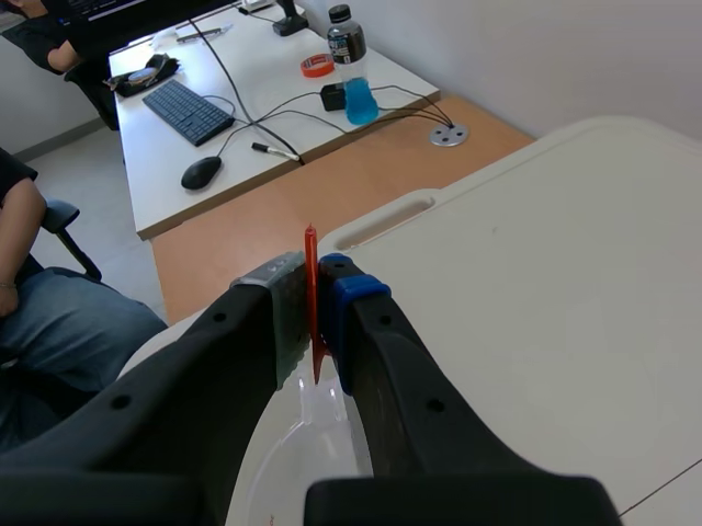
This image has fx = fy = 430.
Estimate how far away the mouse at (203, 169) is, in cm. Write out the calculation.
Real size ≈ 9.6 cm
Opposite edges: (186, 187), (217, 156)
Apparent size = √((217 - 186)² + (187 - 156)²) = 44 px
Depth = focal length × real size / apparent size = 430 × 9.6 / 44 = 93.8 cm
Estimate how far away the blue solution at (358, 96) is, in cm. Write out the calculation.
Real size ≈ 8.9 cm
Opposite edges: (354, 79), (365, 123)
Apparent size = √((365 - 354)² + (123 - 79)²) = 45 px
Depth = focal length × real size / apparent size = 430 × 8.9 / 45 = 85.0 cm
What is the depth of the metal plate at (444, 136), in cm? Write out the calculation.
Real size ≈ 7.3 cm
Opposite edges: (430, 135), (468, 135)
Apparent size = 468 - 430 = 38 px
Depth = focal length × real size / apparent size = 430 × 7.3 / 38 = 82.6 cm
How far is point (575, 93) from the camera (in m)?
0.64
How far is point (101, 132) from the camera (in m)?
2.82
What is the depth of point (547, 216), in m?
0.36
